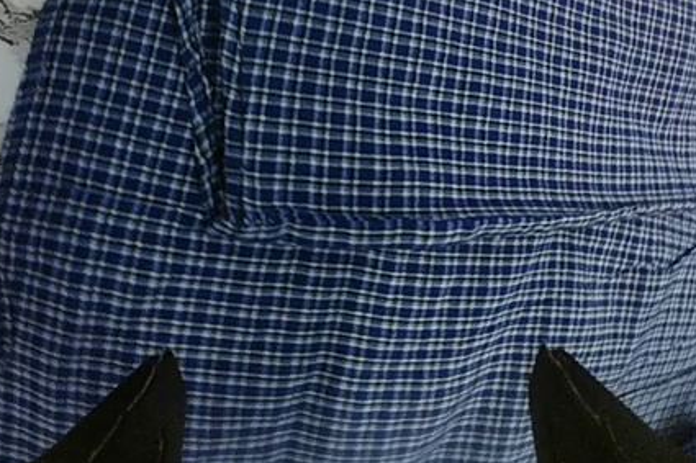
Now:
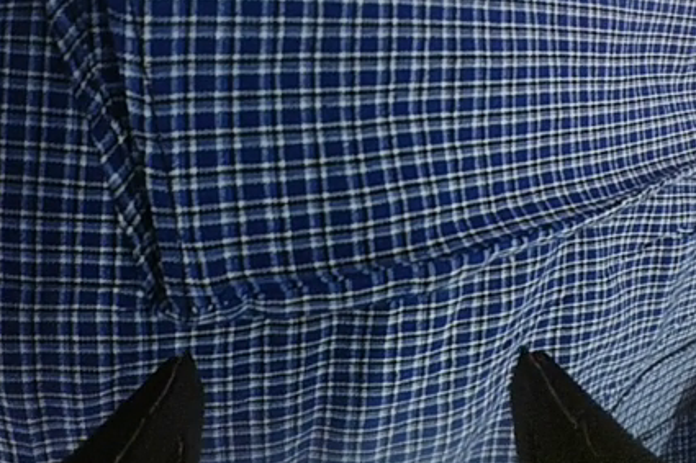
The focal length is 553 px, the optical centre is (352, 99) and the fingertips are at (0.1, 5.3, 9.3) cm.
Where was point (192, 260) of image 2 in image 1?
[250, 185]
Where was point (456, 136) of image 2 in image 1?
[461, 133]
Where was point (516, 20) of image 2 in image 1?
[518, 53]
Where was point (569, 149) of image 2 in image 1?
[554, 164]
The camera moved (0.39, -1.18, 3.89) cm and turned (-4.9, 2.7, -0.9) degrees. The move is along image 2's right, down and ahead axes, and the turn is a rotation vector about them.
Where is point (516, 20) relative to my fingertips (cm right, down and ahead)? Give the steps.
In image 1: (518, 53)
Lens distortion: small
Corrected for the turn = (518, 53) rotated by (4.9, -2.7, 0.9) degrees = (493, 8)
Disparity in x = 493 − 516 = -23 px
Pixels from centre = 493 − 352 = 141 px
Depth = (focal length × move right − pixels from centre × move ahead) / disparity = (553 × 0.39 − 141 × 3.89) / (-23) = (215.67 − 548.49) / (-23) = -332.82 / (-23) = 14.5 cm
Right of the camera = (x − centre x) × depth / focal length = (516 − 352) × 14.5 / 553 = 4.3 cm
Down from the camera = (y − centre y) × depth / focal length = (20 − 99) × 14.5 / 553 = -2.1 cm
Offset = (right, down, depth) − fingertips = (4.3, -2.1, 14.5) − (0.1, 5.3, 9.3) = (4.2, -7.4, 5.2) cm
Between the fingers? no
